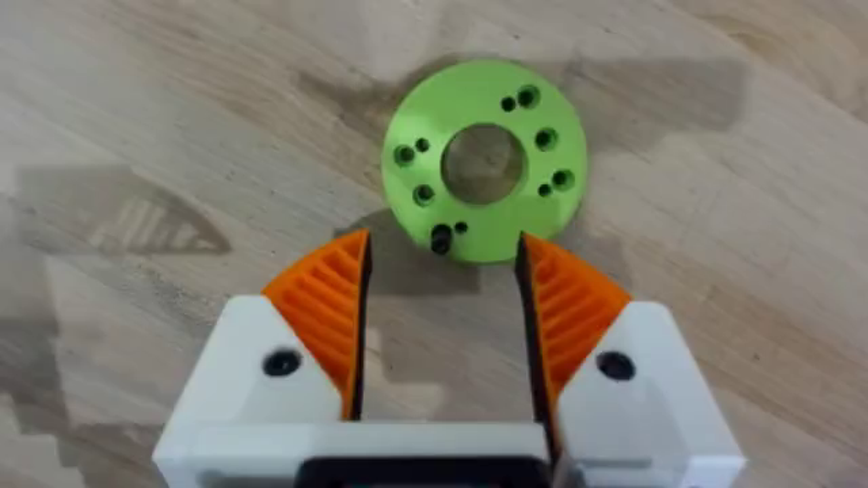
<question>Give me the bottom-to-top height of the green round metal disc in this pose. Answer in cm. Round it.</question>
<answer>Roughly 2 cm</answer>
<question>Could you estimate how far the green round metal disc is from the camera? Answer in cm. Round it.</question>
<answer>Roughly 22 cm</answer>
